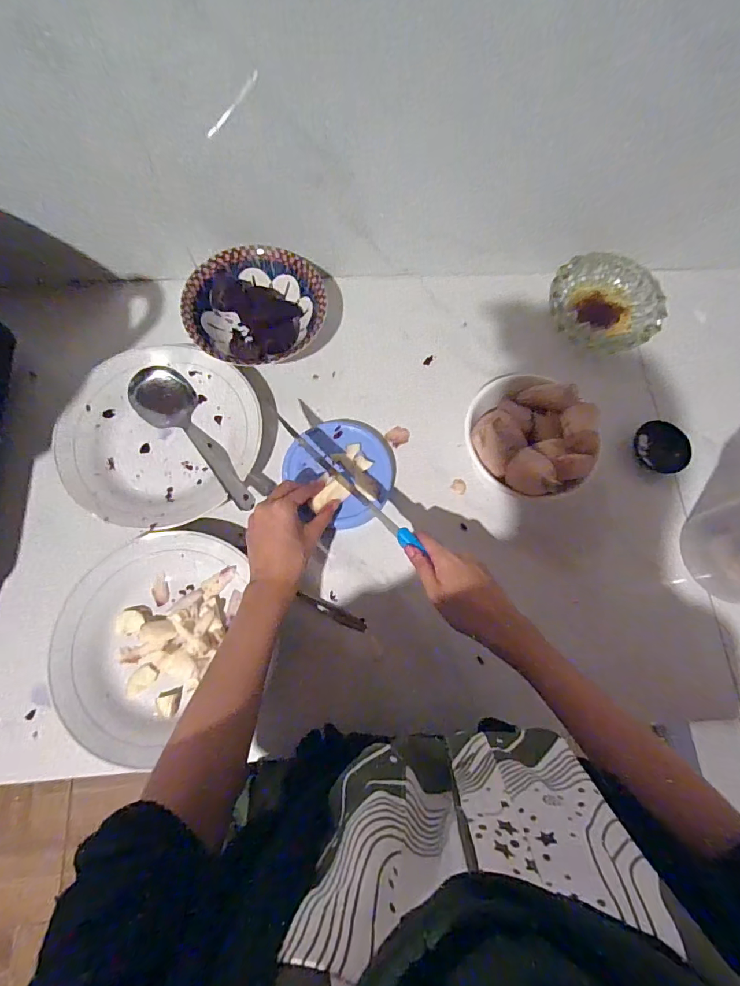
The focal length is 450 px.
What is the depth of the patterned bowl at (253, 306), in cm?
57.0
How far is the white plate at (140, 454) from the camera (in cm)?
52.5
